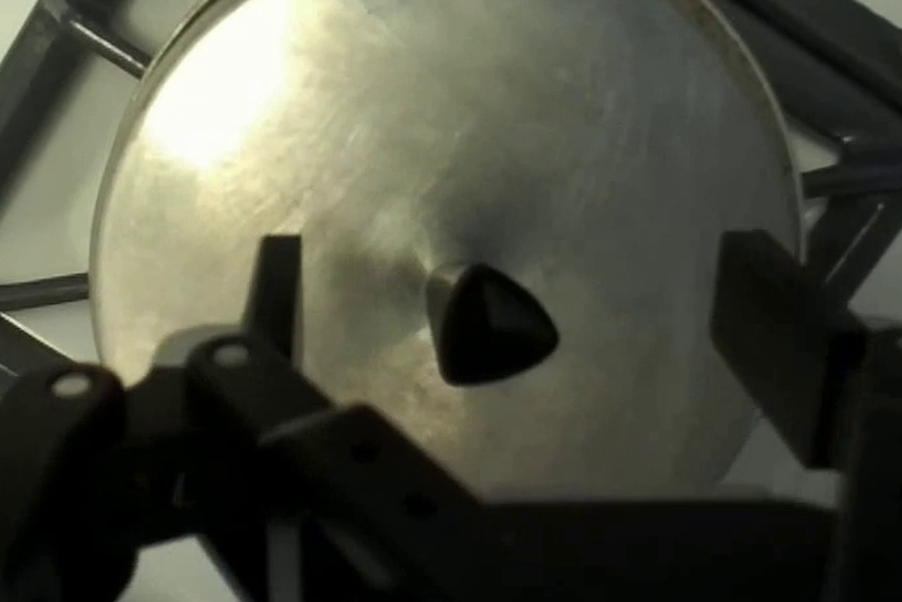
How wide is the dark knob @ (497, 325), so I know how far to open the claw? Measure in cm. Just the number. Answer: 2
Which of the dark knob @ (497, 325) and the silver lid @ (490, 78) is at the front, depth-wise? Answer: dark knob
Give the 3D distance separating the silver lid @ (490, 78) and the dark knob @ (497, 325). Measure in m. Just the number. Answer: 0.05
